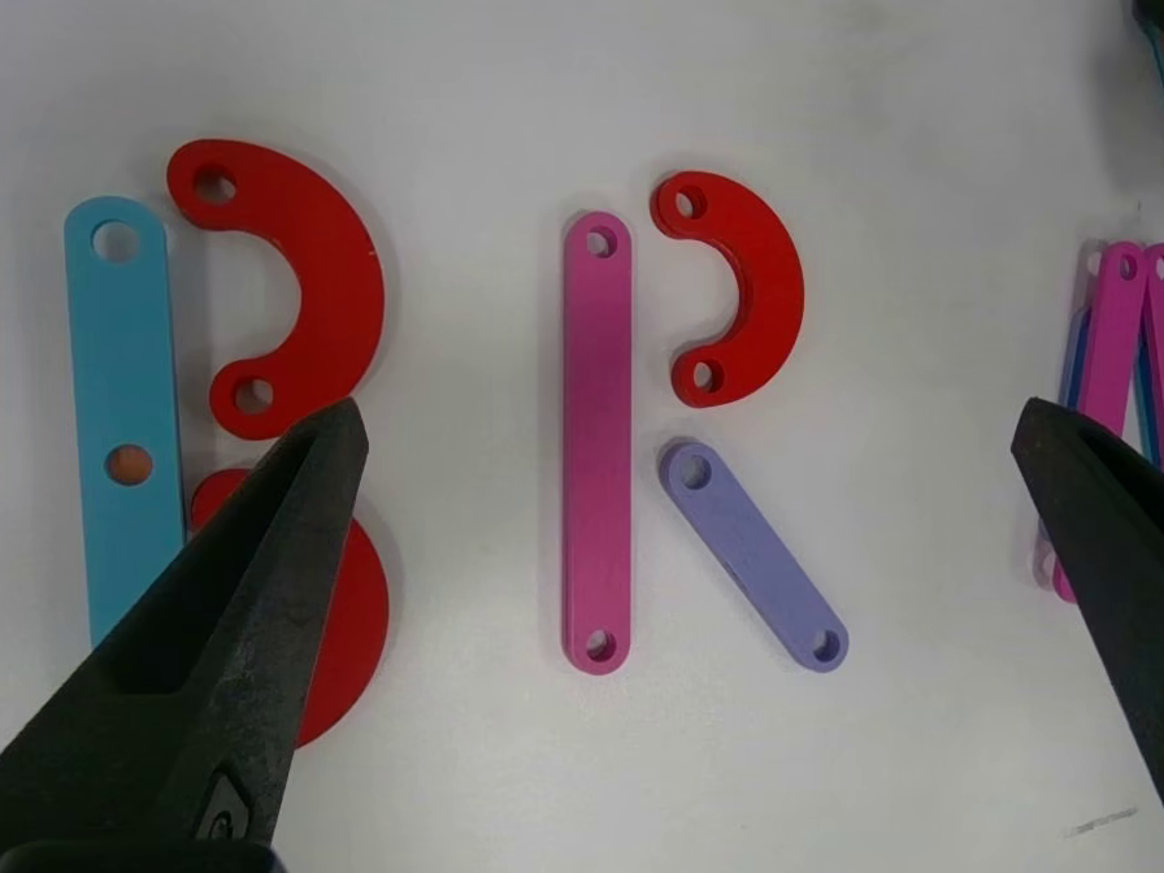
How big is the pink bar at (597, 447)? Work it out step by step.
Actual size: about 12.9 cm
Edge pixels: (596, 673), (599, 213)
Size in pixels = sqrt((599 - 596)^2 + (673 - 213)^2) = 460 px
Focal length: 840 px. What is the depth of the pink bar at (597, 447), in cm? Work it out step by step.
Depth = focal length * actual size / size in pixels = 840 * 12.9 / 460 = 23.6 cm
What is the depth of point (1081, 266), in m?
0.307
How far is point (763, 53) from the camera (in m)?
0.261
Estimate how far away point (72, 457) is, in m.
0.197
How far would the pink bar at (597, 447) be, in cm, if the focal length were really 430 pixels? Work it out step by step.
Depth = focal length * actual size / size in pixels = 430 * 12.9 / 460 = 12.1 cm
